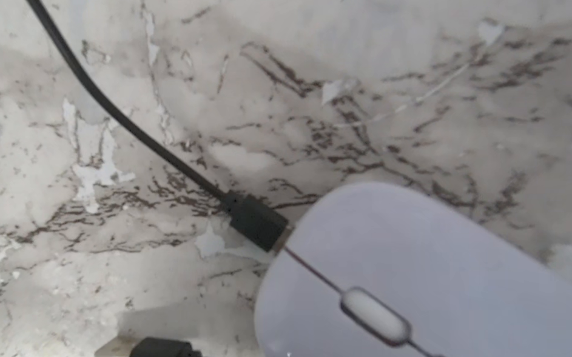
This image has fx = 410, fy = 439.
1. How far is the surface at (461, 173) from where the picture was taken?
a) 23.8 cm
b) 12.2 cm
b) 12.2 cm
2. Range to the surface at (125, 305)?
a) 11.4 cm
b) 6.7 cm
a) 11.4 cm
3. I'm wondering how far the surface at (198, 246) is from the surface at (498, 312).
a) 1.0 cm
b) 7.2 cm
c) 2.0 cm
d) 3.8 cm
b) 7.2 cm
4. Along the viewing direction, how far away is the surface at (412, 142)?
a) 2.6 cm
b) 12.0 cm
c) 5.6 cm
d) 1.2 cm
b) 12.0 cm
